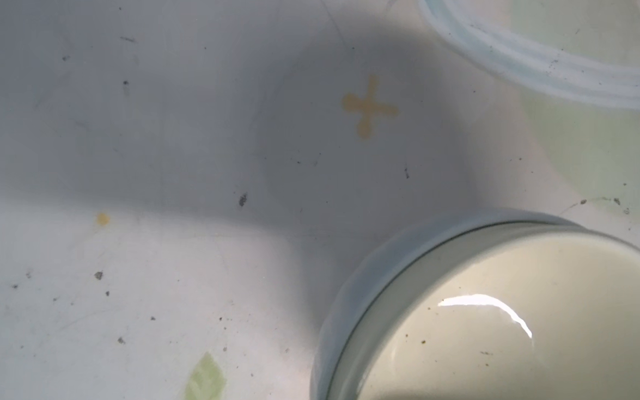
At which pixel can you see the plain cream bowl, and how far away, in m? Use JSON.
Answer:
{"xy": [509, 385], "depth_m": 0.135}

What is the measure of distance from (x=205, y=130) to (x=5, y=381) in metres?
0.119

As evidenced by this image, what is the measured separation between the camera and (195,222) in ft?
0.490

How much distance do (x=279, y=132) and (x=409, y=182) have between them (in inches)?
2.36

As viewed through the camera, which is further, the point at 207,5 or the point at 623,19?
the point at 623,19

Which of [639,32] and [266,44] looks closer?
[266,44]

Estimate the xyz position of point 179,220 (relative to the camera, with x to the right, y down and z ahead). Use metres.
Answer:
(-0.055, 0.008, 0.148)

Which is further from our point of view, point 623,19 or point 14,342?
point 623,19

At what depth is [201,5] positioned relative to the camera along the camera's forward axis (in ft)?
0.461

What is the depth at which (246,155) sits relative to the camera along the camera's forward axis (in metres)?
0.149

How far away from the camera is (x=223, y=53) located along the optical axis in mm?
143

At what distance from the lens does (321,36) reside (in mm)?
148

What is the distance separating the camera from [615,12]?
0.167 meters

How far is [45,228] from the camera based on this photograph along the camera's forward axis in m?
0.141

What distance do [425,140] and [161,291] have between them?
125 mm

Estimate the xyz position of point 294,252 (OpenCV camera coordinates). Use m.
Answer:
(-0.011, 0.022, 0.157)

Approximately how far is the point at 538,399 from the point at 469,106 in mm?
115

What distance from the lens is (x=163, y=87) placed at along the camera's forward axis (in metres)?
0.142
